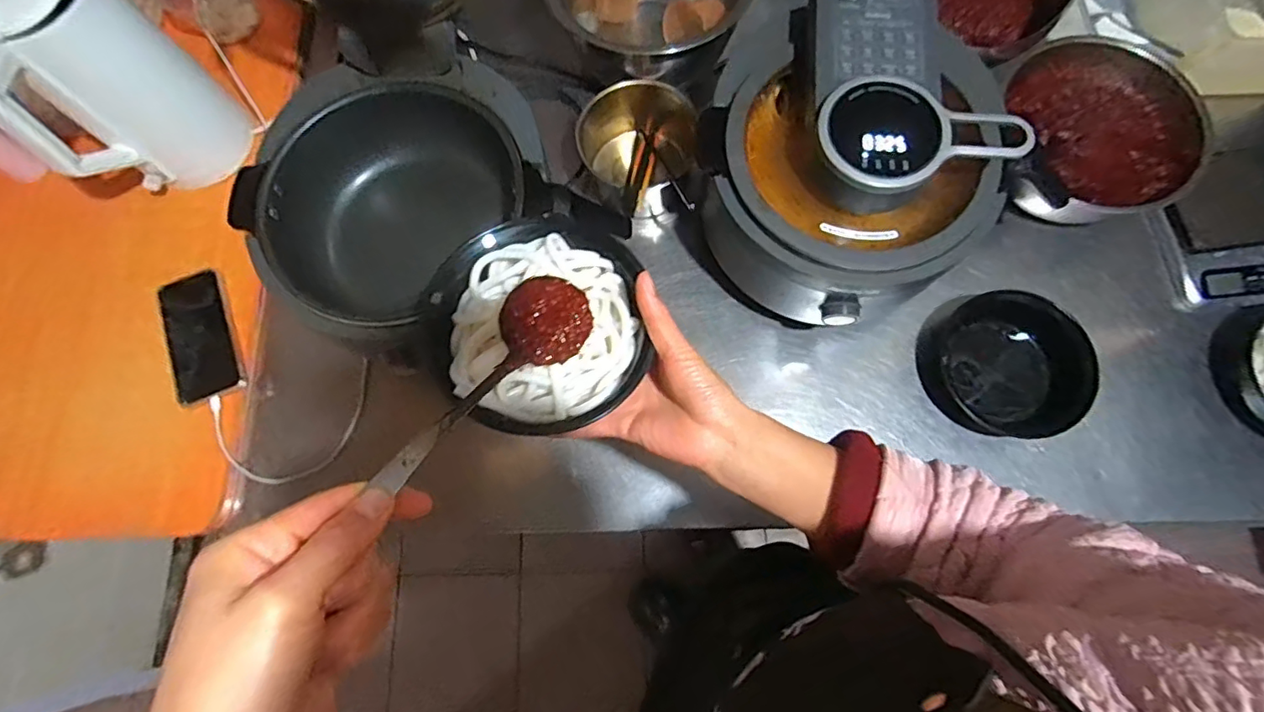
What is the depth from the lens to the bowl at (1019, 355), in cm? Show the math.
Edge pixels: (914, 363), (1098, 363)
Physical size across the view: about 21.8 cm
Apparent size = 1098 - 914 = 184 px
Focal length: about 580 px
Depth = focal length * physical size / apparent size = 580 * 21.8 / 184 = 68.7 cm
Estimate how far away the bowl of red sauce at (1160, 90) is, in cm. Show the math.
Edge pixels: (1007, 99), (1202, 99)
Physical size across the view: about 25.4 cm
Apparent size = 1202 - 1007 = 195 px
Depth = focal length * physical size / apparent size = 580 * 25.4 / 195 = 75.5 cm
